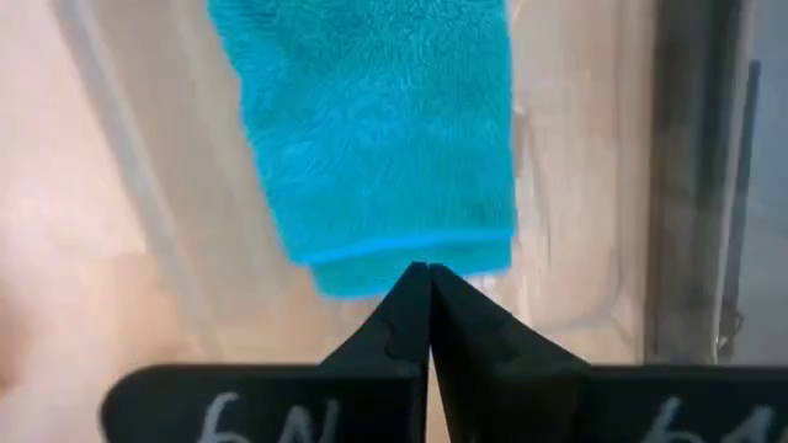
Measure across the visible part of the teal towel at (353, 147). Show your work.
Physical size: about 9.3 cm
Edges: (252, 150), (511, 143)
Size in pixels = sqrt((511 - 252)^2 + (150 - 143)^2) = 259 px
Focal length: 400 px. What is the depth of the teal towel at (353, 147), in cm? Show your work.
Depth = focal length * physical size / size in pixels = 400 * 9.3 / 259 = 14.4 cm
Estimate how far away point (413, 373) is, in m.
0.038
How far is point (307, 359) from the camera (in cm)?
21.4
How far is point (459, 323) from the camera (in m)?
0.077
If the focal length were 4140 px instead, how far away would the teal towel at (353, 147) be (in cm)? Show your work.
Depth = focal length * physical size / size in pixels = 4140 * 9.3 / 259 = 148.7 cm
